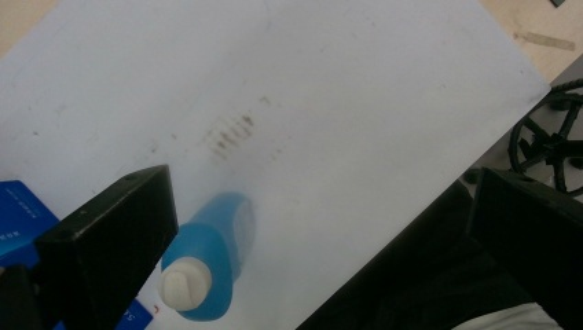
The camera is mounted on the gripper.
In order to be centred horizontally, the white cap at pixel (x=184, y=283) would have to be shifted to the right.
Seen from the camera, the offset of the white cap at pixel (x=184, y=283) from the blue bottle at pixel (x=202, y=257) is 0.6 cm left, 1.1 cm down and 2.0 cm back.
